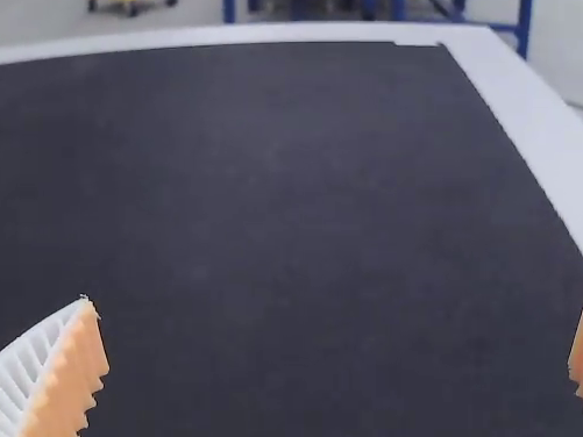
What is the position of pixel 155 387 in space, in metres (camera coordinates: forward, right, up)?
(0.354, -0.080, -0.098)

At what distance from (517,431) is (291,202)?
0.934 ft

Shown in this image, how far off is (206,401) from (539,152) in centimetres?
46.3

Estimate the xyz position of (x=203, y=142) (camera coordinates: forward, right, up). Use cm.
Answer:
(64.7, -9.1, 7.8)

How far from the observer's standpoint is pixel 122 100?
30.16 inches

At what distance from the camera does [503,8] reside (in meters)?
4.248

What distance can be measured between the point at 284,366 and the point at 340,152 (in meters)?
0.296

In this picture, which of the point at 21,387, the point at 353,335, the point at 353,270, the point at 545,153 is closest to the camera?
the point at 21,387

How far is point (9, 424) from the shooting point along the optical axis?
94mm

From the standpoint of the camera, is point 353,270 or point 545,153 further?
point 545,153

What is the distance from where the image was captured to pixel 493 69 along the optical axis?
0.886 meters

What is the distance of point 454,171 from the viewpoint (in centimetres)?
58.5

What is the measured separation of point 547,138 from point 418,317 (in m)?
0.369

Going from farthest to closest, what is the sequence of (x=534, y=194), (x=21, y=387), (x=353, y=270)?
(x=534, y=194), (x=353, y=270), (x=21, y=387)

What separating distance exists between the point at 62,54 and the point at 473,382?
0.906m

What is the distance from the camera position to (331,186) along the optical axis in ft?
1.840

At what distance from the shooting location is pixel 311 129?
669 millimetres

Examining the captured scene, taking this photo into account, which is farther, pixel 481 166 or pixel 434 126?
pixel 434 126

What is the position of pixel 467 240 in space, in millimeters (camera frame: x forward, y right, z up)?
(484, 136, -17)

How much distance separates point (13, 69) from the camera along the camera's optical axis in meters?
0.944

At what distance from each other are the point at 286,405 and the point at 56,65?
0.783 meters

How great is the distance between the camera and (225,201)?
1.776 ft

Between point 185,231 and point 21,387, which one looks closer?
point 21,387
